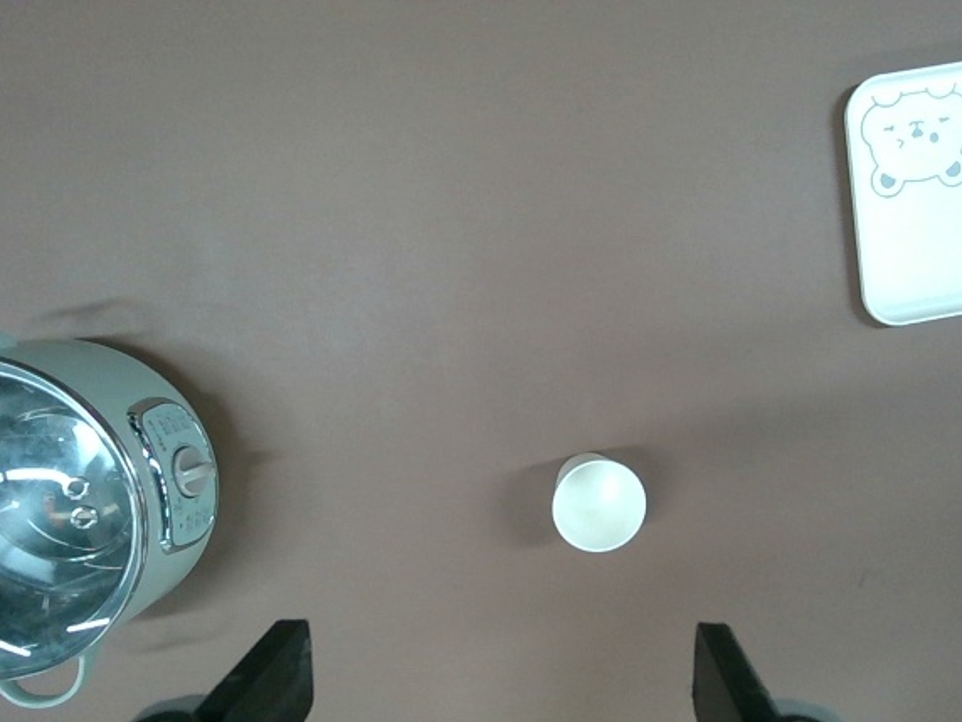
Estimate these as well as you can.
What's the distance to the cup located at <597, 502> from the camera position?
54.7 cm.

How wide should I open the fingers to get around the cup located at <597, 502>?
7.7 cm.

